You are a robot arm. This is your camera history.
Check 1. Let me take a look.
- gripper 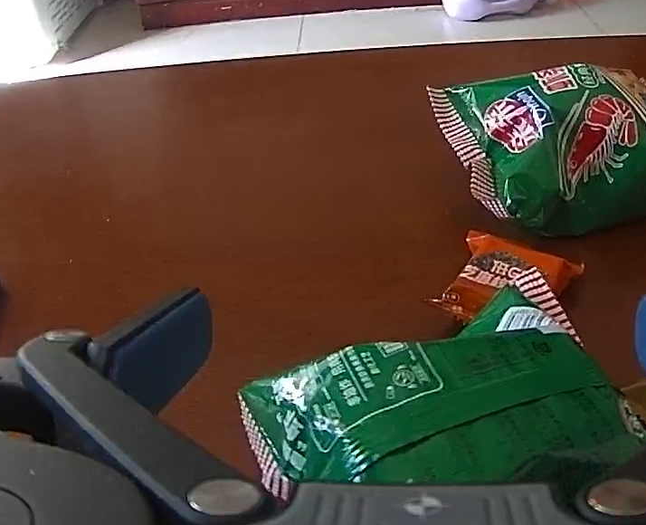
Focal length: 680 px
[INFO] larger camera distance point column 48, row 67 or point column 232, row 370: Point column 48, row 67
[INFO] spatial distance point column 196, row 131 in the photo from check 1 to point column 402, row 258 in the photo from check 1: 7.9 in
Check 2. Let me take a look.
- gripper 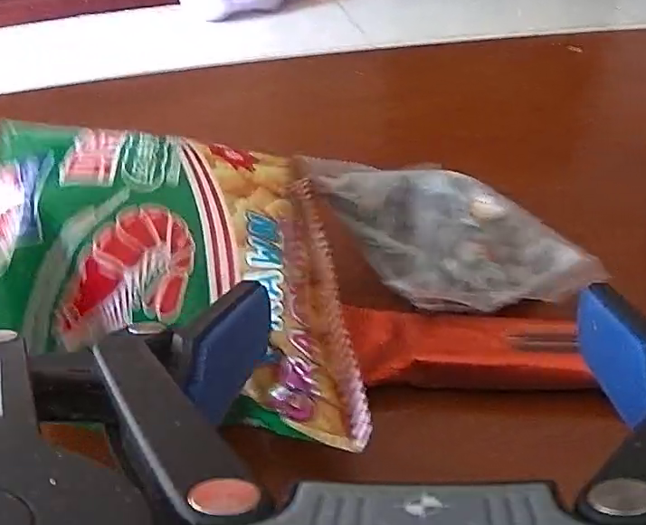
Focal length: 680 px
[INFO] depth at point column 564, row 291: 9.0 in
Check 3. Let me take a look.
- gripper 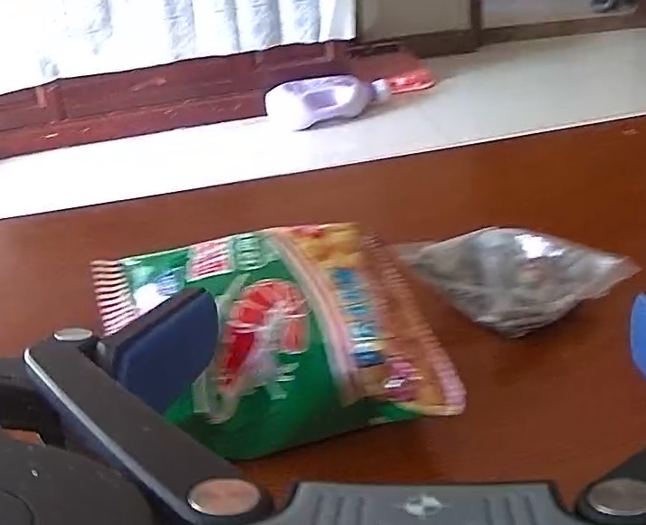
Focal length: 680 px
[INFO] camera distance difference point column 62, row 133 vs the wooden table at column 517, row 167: 54.7 in
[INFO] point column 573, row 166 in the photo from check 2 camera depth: 11.7 in
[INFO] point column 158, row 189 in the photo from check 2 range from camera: 7.0 in
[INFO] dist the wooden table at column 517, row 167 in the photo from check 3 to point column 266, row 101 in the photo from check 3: 57.2 in
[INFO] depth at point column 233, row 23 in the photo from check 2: 62.4 in
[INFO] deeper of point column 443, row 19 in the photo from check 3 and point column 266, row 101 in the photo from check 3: Point column 443, row 19 in the photo from check 3
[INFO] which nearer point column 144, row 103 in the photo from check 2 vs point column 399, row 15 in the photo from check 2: Point column 144, row 103 in the photo from check 2
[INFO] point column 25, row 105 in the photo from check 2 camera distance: 13.6 in
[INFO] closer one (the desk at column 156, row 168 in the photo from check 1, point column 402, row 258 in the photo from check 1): Point column 402, row 258 in the photo from check 1
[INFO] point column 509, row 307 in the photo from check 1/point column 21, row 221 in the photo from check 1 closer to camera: Point column 509, row 307 in the photo from check 1
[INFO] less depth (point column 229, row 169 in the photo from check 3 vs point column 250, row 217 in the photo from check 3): Point column 250, row 217 in the photo from check 3
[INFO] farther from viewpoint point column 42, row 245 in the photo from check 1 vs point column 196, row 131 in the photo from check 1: Point column 196, row 131 in the photo from check 1
